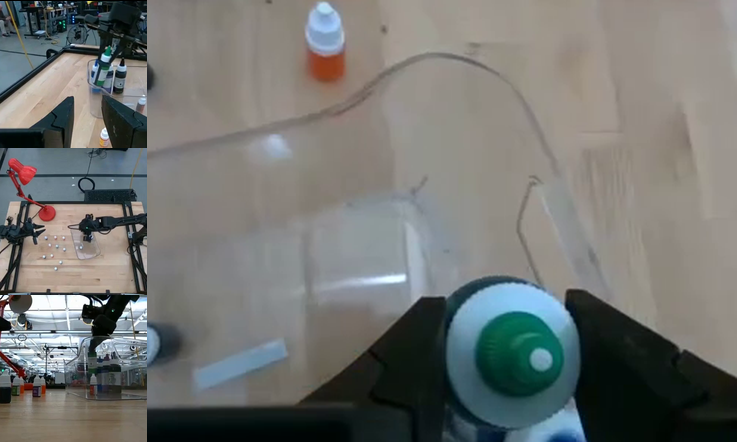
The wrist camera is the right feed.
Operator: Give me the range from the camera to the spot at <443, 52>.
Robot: Approx. 268 mm
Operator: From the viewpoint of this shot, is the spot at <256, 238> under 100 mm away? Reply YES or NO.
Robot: NO
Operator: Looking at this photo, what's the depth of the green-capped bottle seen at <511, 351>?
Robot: Approx. 83 mm
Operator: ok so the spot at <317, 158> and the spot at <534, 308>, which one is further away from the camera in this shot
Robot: The spot at <317, 158>
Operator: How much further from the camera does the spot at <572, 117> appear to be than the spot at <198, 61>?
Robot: Approx. 39 mm
